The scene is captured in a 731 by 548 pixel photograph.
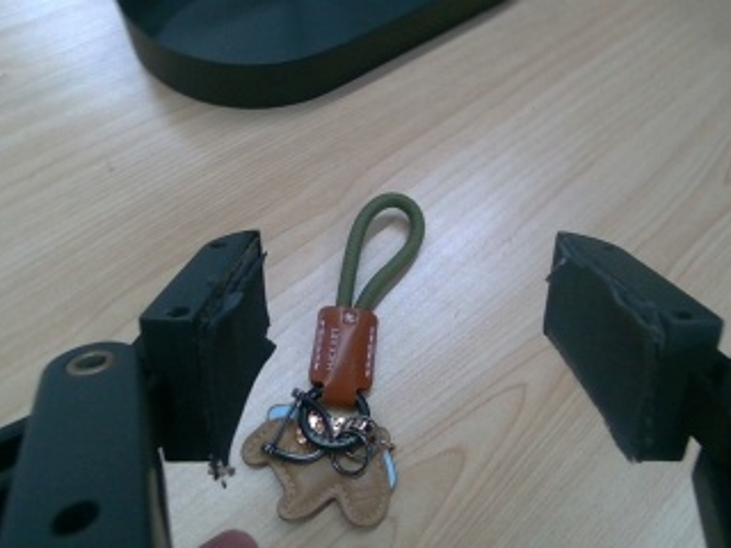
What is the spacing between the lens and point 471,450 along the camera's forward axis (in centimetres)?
19.7

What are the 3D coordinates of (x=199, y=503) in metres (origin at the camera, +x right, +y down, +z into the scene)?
(-0.061, 0.084, 0.182)

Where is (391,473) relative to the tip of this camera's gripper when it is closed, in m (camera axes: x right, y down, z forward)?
(0.003, 0.080, 0.080)

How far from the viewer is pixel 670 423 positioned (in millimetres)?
75

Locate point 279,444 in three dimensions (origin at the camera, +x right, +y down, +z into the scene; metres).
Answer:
(-0.033, 0.065, 0.189)

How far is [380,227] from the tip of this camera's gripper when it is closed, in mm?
139

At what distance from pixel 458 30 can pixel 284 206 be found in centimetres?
17.3

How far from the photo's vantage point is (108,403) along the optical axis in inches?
2.55

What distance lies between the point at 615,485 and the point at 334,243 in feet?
0.517

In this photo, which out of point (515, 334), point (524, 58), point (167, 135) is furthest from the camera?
point (524, 58)

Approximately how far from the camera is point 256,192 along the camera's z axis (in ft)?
0.817

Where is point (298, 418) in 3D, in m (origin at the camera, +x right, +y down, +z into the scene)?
(-0.026, 0.055, 0.189)

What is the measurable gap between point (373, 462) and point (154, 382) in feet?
0.431

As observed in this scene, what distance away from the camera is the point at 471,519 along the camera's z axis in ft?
0.608

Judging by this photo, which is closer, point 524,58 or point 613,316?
point 613,316

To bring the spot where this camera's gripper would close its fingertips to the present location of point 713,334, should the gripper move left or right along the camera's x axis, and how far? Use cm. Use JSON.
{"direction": "right", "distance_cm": 4.3}

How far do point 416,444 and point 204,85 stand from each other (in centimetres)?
20.8

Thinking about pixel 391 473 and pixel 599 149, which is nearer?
pixel 391 473

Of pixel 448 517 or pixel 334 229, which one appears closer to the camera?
pixel 448 517

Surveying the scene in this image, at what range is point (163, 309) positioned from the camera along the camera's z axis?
7.6 cm

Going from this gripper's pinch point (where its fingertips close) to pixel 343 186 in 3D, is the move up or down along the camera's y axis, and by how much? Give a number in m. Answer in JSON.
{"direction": "up", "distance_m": 0.040}

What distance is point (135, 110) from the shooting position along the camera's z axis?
0.269 m

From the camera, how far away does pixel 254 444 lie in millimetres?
189

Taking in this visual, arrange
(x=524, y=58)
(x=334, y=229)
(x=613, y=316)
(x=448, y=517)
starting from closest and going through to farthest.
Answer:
(x=613, y=316)
(x=448, y=517)
(x=334, y=229)
(x=524, y=58)

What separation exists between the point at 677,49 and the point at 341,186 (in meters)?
0.253

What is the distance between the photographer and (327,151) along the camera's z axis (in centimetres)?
26.4

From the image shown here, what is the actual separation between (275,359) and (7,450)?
14.4 cm
